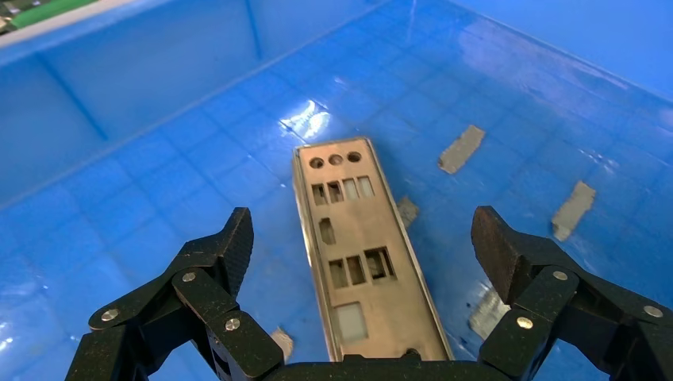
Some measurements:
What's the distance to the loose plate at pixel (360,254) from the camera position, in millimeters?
159 mm
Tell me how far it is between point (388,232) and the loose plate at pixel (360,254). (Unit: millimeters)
18 mm
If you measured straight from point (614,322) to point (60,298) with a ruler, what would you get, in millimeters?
214 mm
